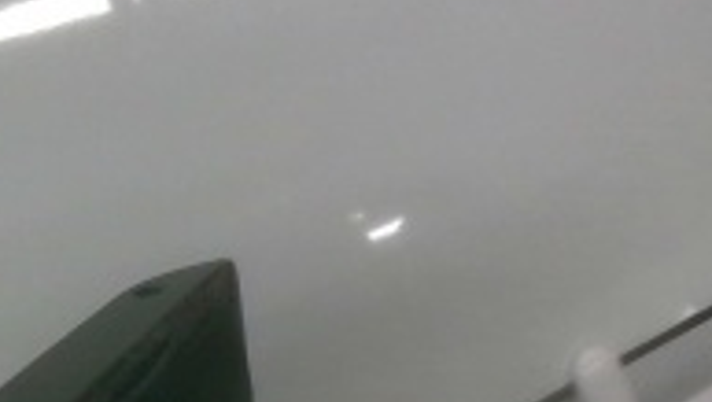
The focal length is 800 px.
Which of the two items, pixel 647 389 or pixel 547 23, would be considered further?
pixel 647 389

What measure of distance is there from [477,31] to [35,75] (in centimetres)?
8.8

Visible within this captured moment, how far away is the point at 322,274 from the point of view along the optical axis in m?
0.169

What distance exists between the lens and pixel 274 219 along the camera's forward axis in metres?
0.167

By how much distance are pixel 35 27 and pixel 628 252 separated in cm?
13.3

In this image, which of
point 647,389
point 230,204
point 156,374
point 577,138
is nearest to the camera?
point 156,374

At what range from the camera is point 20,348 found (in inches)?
6.12

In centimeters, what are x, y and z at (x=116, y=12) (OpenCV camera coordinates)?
(-4.3, -3.5, 16.2)

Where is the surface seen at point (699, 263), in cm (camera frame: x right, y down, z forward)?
(8.8, 1.6, 19.5)

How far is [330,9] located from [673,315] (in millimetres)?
111

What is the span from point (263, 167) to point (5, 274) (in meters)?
0.049

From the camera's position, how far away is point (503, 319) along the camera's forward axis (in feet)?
0.588

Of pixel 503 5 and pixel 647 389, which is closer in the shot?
pixel 503 5

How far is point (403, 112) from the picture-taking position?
175mm

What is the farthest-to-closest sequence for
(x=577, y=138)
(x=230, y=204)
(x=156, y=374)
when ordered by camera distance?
(x=577, y=138), (x=230, y=204), (x=156, y=374)

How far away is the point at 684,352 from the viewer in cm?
21.9

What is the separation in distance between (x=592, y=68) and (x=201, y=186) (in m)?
0.093

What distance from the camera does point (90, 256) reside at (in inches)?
6.25

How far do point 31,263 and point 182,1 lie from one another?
0.183 feet

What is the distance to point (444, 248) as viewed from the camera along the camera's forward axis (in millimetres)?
176

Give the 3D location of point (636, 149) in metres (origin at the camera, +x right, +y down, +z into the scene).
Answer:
(0.069, -0.013, 0.190)

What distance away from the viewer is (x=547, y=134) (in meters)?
0.184

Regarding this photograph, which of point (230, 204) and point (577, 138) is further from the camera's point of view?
point (577, 138)
